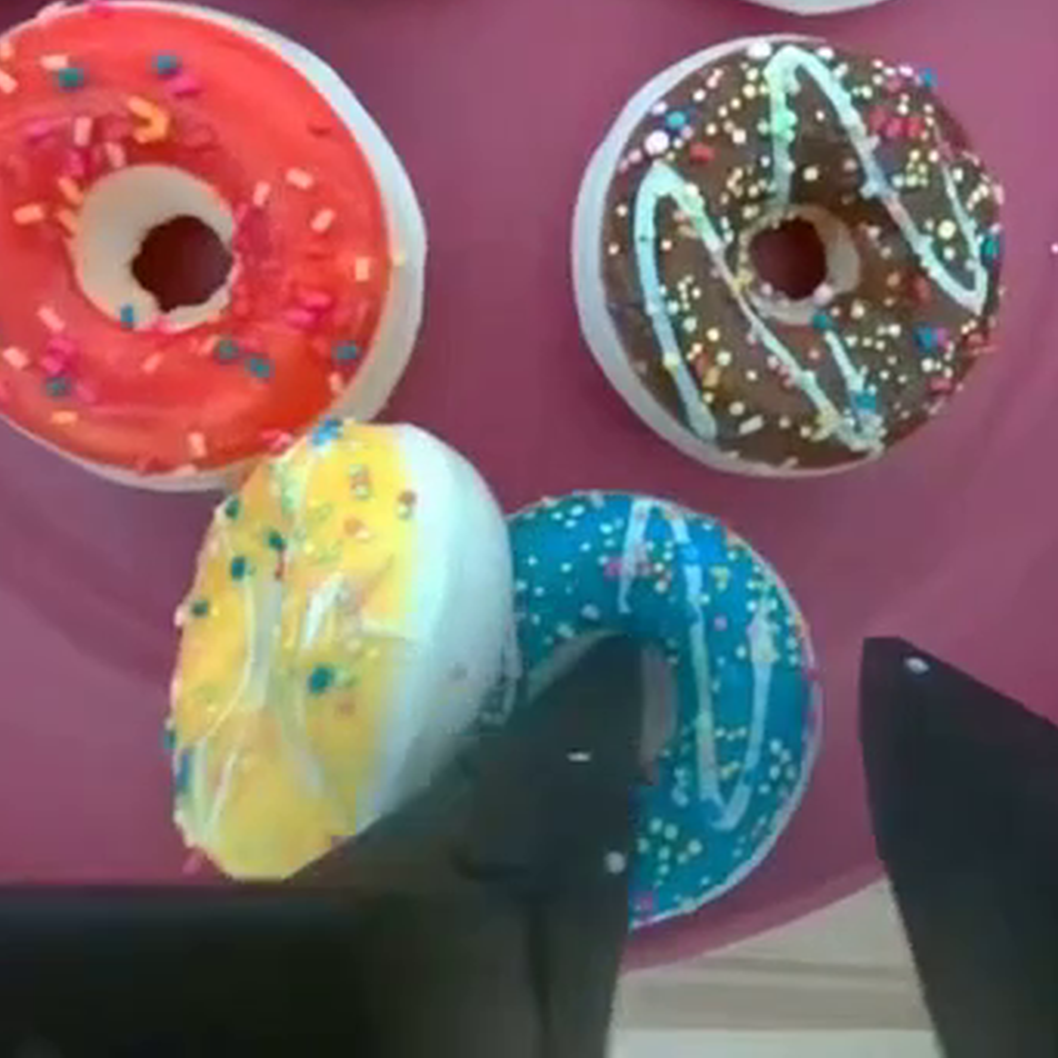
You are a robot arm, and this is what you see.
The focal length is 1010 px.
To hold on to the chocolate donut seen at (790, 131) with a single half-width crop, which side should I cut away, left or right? Left.
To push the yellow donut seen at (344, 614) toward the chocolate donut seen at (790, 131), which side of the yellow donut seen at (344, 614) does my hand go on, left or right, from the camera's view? Left.
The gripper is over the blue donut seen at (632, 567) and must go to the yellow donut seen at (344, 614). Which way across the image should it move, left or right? Left.
